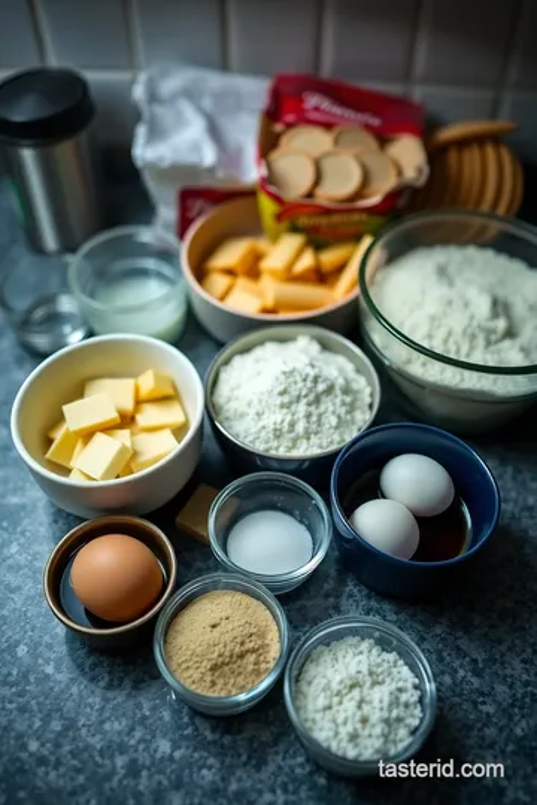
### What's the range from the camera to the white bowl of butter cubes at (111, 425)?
81.8 centimetres

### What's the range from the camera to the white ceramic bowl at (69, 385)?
84.6 centimetres

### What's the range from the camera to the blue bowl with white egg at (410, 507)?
79.2 centimetres

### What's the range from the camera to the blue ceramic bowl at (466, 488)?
81.2 centimetres

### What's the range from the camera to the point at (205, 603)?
76.1 centimetres

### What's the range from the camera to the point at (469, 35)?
93.1 centimetres

